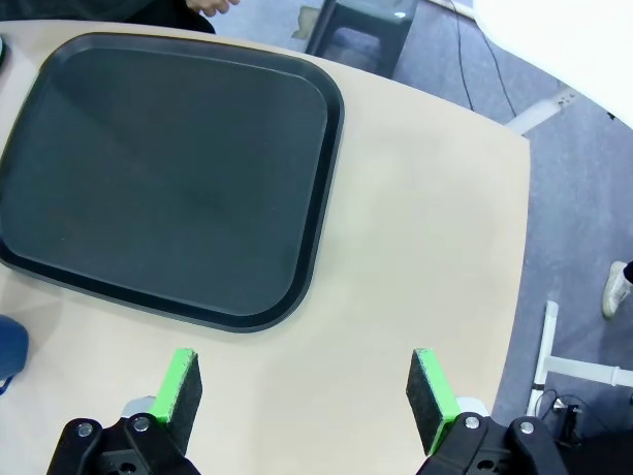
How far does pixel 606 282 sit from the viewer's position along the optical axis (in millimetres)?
1400

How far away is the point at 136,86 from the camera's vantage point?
1.089 feet

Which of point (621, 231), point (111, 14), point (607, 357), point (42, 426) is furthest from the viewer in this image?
point (621, 231)

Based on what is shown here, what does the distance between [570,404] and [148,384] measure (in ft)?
5.645

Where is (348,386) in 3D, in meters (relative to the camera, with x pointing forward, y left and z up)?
(0.325, -0.030, -0.137)

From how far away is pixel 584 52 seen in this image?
1.496ft

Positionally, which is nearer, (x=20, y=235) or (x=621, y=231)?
(x=20, y=235)

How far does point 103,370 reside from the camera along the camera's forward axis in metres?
0.291

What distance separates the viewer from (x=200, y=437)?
29.7 cm

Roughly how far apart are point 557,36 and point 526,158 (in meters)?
0.269

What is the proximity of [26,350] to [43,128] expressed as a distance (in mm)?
230

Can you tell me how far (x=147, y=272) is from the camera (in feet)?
1.012

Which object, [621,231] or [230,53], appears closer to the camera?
[230,53]

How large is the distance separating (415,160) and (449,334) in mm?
179

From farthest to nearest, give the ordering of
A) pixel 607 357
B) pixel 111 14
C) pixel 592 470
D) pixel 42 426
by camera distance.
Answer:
pixel 607 357, pixel 592 470, pixel 111 14, pixel 42 426

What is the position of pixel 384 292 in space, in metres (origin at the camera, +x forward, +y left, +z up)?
(0.343, -0.064, -0.051)

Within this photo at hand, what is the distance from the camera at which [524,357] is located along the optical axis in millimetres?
1290

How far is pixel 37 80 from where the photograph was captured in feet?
1.004

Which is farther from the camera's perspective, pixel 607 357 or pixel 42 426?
pixel 607 357

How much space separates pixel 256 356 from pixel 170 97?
263 mm

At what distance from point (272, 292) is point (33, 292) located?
0.242 m

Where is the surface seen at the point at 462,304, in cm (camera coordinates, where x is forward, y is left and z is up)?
(35.4, -14.7, -6.7)

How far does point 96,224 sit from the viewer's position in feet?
1.007
